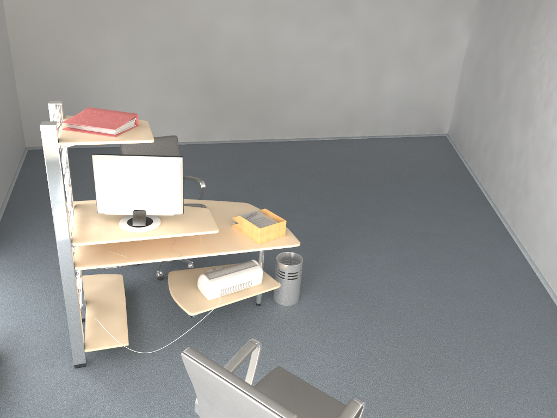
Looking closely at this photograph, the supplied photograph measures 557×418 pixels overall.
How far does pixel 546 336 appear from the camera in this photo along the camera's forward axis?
3657 millimetres

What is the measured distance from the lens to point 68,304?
2.84 meters

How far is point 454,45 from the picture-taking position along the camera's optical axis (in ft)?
26.8

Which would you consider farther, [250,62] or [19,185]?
[250,62]

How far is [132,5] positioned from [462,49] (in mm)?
5408

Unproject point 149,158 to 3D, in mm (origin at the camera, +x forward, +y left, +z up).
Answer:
(2844, 759, 300)

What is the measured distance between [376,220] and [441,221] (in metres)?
0.75

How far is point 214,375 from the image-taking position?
65.3 inches

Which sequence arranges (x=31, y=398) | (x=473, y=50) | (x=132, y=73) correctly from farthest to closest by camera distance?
(x=473, y=50) → (x=132, y=73) → (x=31, y=398)

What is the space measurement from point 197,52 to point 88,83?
1554mm

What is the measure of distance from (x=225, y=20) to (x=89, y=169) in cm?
281

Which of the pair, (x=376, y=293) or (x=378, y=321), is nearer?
(x=378, y=321)

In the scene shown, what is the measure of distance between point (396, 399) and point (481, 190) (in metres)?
4.19

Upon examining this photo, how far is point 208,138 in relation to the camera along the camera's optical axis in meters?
7.46

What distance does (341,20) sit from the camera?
7.36 meters

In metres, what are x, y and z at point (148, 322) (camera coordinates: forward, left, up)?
(3.49, 0.94, -0.82)

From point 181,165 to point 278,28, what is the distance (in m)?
4.90

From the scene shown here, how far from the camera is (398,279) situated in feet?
13.9

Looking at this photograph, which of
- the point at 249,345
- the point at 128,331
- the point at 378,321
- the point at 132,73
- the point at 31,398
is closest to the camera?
the point at 249,345

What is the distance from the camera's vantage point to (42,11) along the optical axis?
607 centimetres

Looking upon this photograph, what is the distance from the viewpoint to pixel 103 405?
9.17 feet

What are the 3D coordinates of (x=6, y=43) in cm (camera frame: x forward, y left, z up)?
(592, 334, 203)

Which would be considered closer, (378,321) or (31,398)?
(31,398)
